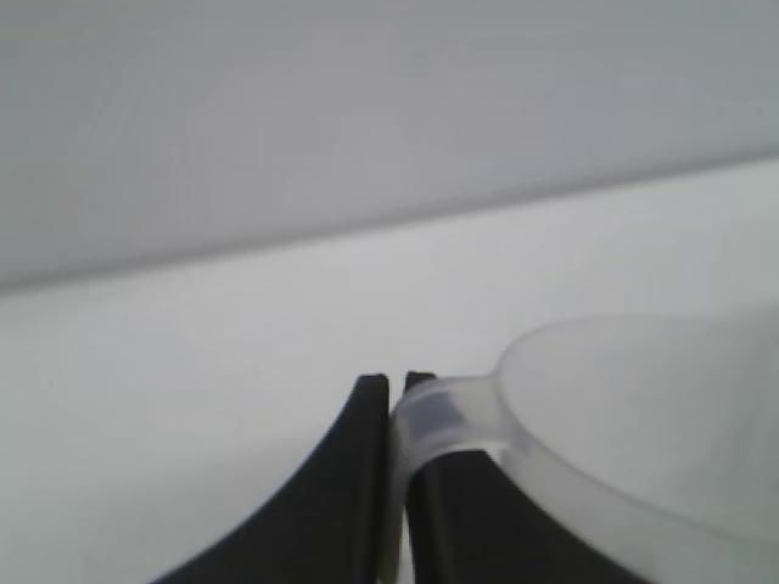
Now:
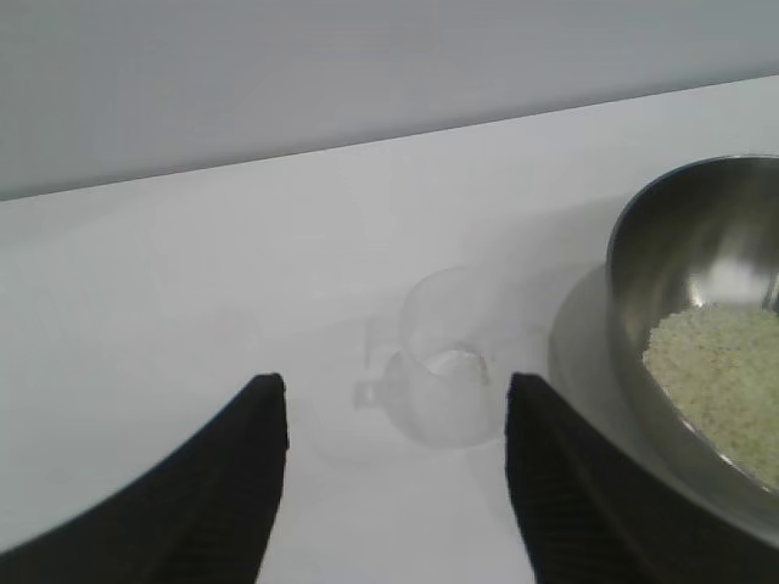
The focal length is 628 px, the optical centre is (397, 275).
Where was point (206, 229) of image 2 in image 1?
[123, 341]
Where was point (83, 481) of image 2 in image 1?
out of view
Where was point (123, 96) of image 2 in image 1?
[13, 137]
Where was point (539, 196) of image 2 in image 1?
[696, 271]
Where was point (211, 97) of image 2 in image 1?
[155, 141]
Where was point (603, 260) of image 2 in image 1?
out of view
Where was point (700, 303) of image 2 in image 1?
out of view
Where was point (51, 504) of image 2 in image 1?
out of view
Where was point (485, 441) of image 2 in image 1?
out of view
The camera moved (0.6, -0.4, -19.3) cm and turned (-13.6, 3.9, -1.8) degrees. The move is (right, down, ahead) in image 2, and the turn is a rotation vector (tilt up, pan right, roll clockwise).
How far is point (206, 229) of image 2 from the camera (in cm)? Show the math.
Same point in image 1: (123, 341)
Lens distortion: small
Without the rotation = (123, 341) rotated by (13.6, -3.9, 1.8) degrees = (69, 181)
Shift in x = 69 - 206 = -137 px
Pixels from centre = 69 - 397 = -328 px
Depth = (focal length * move right - pixels from centre * move ahead) / shift = (628 * 0.6 - (-328) * (-19.3)) / (-137) = (376.8 - 6330.4) / (-137) = -5953.6 / (-137) = 43.5 cm
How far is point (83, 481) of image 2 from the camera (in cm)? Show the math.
Same point in image 1: out of view, so can't triangulate
Estimated depth ~ 32.5 cm
